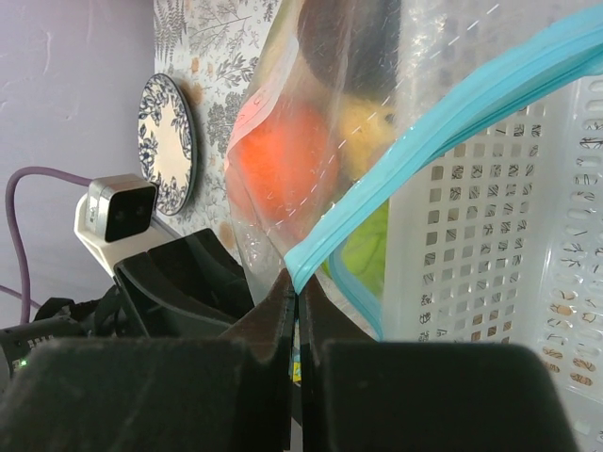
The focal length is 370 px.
Looking down the gripper's axis, how far ahead of the tips is the teal zipper located at (563, 54)?
26 millimeters
How far must the end effector move forward until its tips are level with the white perforated basket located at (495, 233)?
47 millimeters
Relative to where the hand is now, is the white perforated basket left or right?
right
how far sideways is the teal zipper located at (563, 54) from the tool tip
right: 77 millimeters
